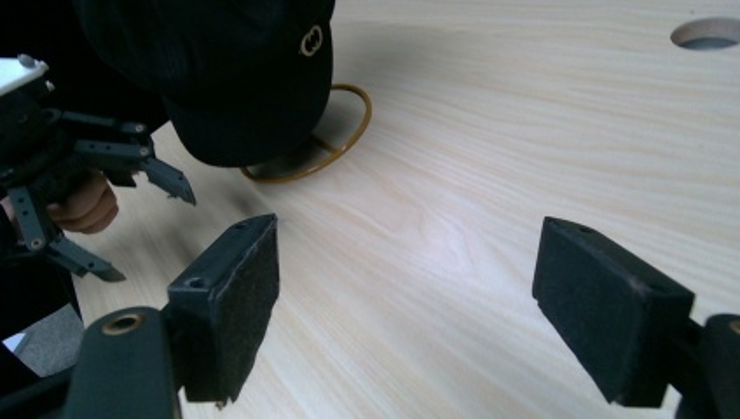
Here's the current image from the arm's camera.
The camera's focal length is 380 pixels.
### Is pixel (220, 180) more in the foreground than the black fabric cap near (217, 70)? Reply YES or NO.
NO

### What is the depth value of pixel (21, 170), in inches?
9.7

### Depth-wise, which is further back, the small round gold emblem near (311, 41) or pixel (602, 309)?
small round gold emblem near (311, 41)

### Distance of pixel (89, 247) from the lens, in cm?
42.8

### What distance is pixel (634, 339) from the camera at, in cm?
6.7

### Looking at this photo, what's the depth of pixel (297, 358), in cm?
24.6

